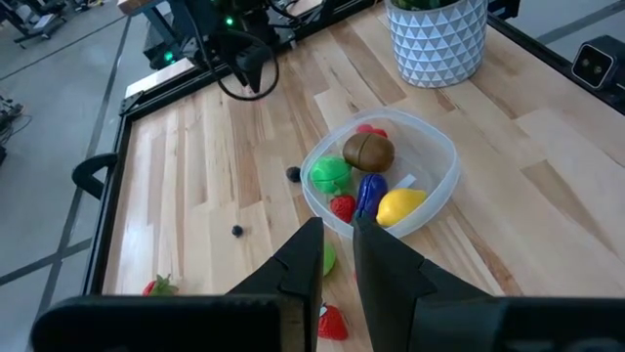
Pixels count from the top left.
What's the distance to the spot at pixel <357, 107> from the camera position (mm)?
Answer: 513 mm
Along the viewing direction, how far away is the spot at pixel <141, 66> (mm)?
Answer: 3075 mm
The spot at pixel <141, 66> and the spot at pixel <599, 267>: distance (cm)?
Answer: 361.2 cm
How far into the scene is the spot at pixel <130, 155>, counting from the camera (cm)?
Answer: 64.7 cm
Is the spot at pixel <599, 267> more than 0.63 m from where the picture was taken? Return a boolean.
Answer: false
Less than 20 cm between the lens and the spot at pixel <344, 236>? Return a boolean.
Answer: false
